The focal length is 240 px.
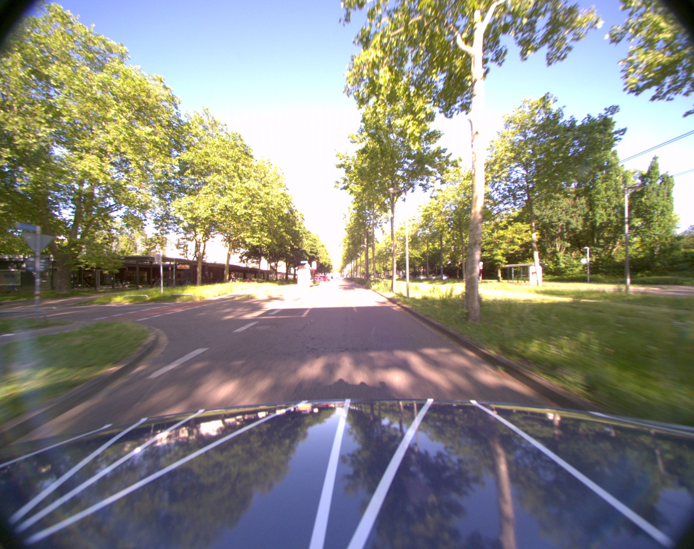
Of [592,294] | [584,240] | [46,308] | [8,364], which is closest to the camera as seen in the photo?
[8,364]

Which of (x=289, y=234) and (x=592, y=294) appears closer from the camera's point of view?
(x=592, y=294)

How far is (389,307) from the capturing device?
465 inches

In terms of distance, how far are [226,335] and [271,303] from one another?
7.89 metres

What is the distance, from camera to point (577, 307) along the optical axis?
9.50m

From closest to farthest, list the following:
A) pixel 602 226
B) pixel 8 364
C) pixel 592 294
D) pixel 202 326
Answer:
pixel 8 364, pixel 202 326, pixel 592 294, pixel 602 226

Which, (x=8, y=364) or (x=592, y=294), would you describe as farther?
(x=592, y=294)

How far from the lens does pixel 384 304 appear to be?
42.4 feet

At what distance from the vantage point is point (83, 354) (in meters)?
4.85

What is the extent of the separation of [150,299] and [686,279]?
4862cm

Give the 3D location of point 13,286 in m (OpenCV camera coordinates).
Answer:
(-31.39, 0.89, 22.82)

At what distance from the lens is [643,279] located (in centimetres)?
2658

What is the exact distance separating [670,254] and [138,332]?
153 feet

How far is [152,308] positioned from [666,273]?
49698 mm

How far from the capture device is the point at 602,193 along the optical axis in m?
31.8

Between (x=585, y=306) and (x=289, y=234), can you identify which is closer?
(x=585, y=306)

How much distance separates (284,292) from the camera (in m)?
21.3

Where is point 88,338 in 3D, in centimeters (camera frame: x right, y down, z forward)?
(-659, 156, 618)

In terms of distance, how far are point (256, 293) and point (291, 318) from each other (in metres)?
13.5

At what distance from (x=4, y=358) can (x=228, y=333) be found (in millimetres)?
4099

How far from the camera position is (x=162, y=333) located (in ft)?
24.5

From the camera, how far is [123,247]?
4917 centimetres

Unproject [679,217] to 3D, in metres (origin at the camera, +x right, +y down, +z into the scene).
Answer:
(44.86, -8.04, 33.06)
